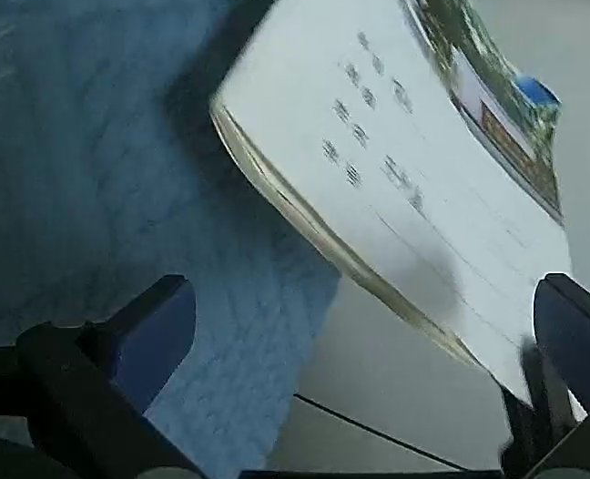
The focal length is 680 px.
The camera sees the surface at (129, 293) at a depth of 17.8 cm.
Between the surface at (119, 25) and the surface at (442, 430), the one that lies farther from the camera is the surface at (442, 430).
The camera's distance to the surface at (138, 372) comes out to 11.5 cm.
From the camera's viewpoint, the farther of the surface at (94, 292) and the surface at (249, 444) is the surface at (249, 444).
